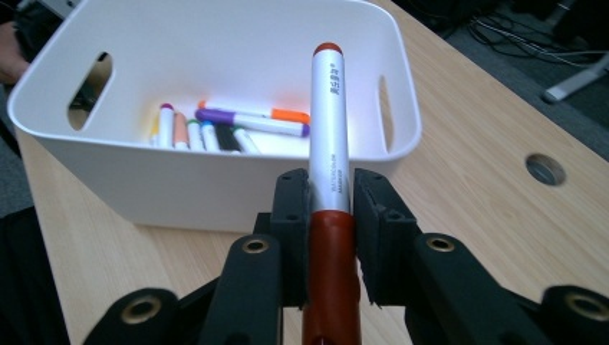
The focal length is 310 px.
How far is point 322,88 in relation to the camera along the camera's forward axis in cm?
15.8

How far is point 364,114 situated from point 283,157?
7.11 inches

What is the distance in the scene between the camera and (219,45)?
0.32m

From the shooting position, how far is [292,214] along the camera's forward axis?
0.244ft

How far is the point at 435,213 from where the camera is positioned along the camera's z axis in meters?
0.34

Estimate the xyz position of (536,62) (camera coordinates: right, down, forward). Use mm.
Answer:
(1229, -581, 1636)

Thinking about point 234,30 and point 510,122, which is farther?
point 510,122

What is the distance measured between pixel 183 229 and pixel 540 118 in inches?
19.20

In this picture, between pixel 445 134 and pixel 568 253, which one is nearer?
pixel 568 253

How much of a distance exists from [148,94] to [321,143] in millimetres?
297

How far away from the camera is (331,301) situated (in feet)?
0.27

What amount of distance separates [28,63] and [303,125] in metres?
0.28

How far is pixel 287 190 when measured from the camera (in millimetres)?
86

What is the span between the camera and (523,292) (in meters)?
0.30

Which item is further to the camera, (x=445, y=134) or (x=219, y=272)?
(x=445, y=134)

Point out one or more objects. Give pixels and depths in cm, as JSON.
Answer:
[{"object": "marker", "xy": [331, 144], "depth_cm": 12.1}, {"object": "bin", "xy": [217, 49], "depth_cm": 32.9}]

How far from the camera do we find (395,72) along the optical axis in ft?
0.84

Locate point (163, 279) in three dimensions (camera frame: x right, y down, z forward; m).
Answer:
(-0.127, 0.096, 0.280)
